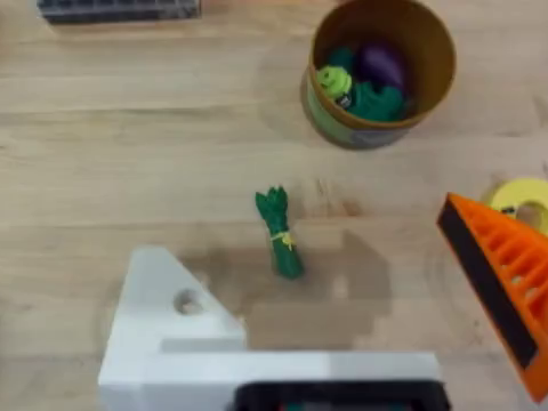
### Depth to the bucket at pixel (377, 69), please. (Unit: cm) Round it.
47 cm

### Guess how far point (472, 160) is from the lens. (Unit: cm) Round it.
49 cm

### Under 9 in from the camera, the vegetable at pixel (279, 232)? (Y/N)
N

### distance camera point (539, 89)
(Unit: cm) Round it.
52 cm

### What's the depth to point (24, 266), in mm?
437 mm

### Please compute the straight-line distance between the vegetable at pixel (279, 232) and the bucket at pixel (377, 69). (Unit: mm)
210 mm

